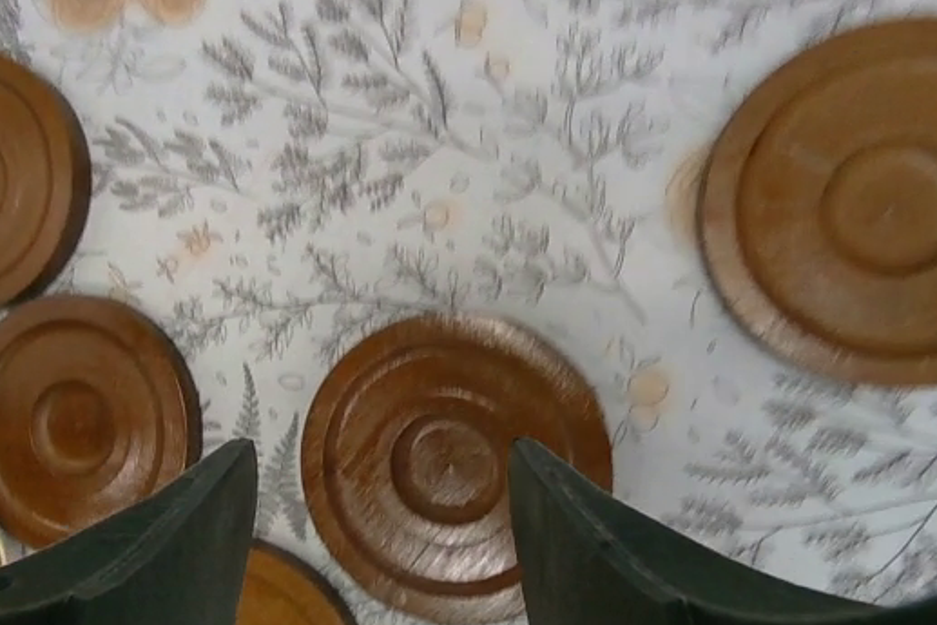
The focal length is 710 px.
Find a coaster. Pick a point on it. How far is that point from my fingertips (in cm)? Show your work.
Where the fingertips would meet: at (381, 454), depth: about 14.9 cm
Coaster: at (417, 413), depth: about 25.2 cm
Ahead = object depth - fingertip depth = 25.2 - 14.9 = 10.3 cm
Right of the fingertips: about 1.2 cm
Down from the fingertips: about -0.1 cm
Straight-line distance = sqrt(ahead^2 + right^2 + down^2) = sqrt(10.3^2 + 1.2^2 + (-0.1)^2) = 10.4 cm
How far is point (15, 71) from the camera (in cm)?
28.6
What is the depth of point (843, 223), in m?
0.21
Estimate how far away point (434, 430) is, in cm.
25.0
